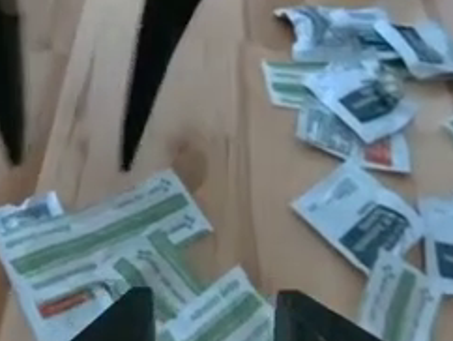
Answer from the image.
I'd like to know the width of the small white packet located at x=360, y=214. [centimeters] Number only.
4.9

